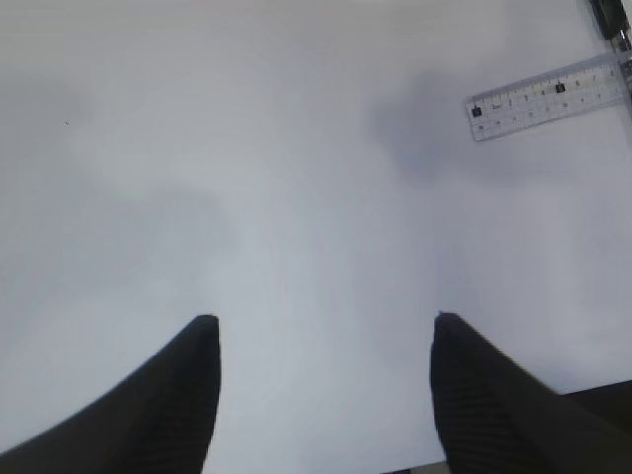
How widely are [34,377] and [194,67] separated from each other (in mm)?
230

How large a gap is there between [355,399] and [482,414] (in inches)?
9.19

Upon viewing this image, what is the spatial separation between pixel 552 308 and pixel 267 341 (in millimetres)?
179

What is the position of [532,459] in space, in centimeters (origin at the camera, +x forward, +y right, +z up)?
(6.9, 3.1, -3.4)

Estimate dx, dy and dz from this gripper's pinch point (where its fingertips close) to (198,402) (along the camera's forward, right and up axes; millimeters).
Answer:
(-20, -26, -6)

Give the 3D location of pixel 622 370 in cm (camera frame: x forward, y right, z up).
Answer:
(29.8, 18.6, -9.1)

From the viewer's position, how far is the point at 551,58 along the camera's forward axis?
1.004ft

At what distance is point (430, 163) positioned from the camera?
12.18 inches

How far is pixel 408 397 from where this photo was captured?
1.007 feet

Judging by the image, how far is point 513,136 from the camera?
1.003 feet

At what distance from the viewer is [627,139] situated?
11.85 inches

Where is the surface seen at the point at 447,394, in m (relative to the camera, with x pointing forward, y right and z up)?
(0.107, 0.029, -0.038)

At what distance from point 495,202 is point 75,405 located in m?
0.301

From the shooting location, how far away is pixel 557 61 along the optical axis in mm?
306

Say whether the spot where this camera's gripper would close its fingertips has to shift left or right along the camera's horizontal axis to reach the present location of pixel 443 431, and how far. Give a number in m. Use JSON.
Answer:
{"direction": "right", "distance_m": 0.027}

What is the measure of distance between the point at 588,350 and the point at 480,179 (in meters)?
0.123

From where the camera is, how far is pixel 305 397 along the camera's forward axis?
12.26 inches

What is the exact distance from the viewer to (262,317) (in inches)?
12.38

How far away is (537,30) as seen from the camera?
12.09 inches

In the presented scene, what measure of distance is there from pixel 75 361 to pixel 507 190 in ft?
0.984

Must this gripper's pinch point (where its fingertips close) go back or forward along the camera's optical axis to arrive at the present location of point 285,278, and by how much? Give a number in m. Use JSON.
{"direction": "forward", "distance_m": 0.193}

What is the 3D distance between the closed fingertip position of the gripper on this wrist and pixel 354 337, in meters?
0.195
